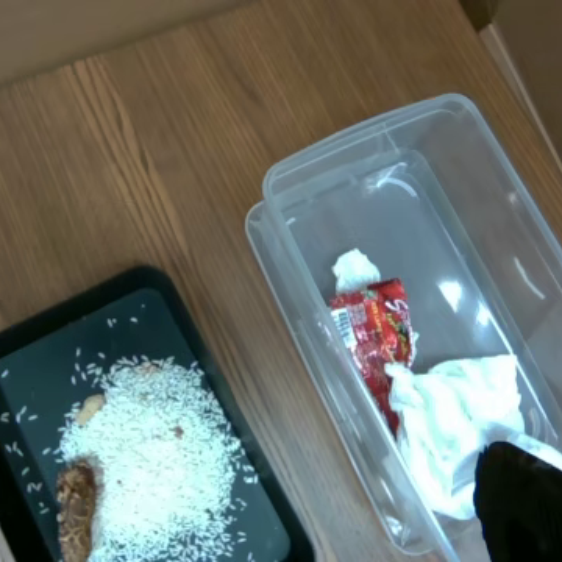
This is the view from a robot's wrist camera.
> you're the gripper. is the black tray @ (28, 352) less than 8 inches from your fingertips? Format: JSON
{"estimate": false}
